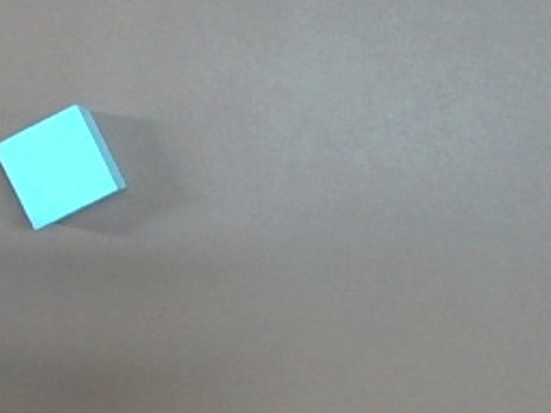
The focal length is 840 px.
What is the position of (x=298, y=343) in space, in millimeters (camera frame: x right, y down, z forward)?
(15, 97, 587)

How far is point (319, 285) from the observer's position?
586mm

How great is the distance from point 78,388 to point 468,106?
334 millimetres

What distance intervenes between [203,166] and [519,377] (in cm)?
26.7

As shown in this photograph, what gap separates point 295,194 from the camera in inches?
22.90

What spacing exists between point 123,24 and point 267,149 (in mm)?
130

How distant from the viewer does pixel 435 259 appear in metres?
0.590

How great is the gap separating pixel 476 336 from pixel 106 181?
279 mm

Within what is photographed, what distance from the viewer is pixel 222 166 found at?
1.896ft

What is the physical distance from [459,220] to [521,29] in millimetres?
134

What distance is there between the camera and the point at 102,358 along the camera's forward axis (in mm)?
579

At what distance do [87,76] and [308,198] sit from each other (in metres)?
0.174

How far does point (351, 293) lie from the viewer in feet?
1.926

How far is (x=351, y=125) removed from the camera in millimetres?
582

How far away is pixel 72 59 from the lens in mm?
569

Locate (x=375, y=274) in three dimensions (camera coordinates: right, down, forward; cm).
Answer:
(6.8, 4.8, 58.7)

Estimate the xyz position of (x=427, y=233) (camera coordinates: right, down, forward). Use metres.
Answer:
(0.103, 0.019, 0.588)

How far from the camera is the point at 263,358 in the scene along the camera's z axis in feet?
1.921
